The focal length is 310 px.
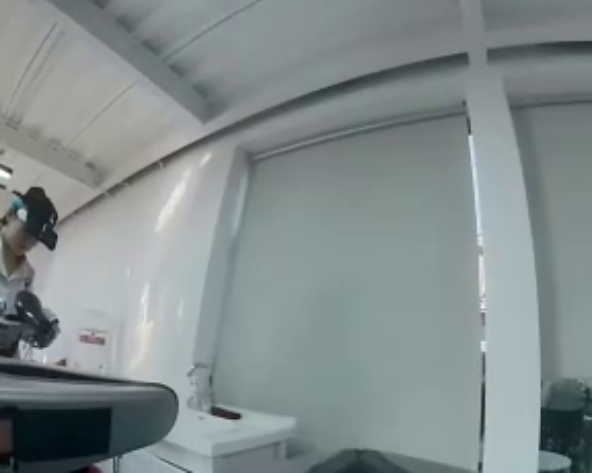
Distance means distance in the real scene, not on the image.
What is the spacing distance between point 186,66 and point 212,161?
68.5 cm

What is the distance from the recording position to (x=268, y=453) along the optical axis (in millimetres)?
1071

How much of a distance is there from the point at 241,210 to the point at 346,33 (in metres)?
1.301

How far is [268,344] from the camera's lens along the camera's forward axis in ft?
5.585

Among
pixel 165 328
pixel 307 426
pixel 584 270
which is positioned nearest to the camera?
pixel 584 270

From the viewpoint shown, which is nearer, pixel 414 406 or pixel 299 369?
pixel 414 406

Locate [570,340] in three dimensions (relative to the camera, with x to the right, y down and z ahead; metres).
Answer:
(1.101, 0.388, 0.899)

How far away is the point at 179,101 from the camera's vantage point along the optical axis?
84.54 inches

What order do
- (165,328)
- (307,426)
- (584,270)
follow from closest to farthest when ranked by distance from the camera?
(584,270) < (307,426) < (165,328)

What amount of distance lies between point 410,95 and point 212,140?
1.533m

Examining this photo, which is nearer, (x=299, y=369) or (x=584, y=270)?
(x=584, y=270)

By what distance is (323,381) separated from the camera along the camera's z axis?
143.3cm

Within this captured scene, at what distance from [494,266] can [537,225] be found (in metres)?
0.352

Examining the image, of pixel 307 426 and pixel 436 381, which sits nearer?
pixel 436 381

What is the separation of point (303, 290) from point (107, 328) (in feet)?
5.737

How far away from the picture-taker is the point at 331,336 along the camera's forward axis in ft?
4.937

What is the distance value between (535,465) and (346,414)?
86.2cm

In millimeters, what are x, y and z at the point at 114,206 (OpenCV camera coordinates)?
(-1928, -357, 3254)

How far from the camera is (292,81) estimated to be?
1961 millimetres

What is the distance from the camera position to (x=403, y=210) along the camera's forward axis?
1.554 meters

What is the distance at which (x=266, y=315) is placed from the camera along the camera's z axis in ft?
5.855

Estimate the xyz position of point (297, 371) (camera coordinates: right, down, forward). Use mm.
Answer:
(-13, 699, 1539)

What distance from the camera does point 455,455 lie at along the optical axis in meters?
0.970
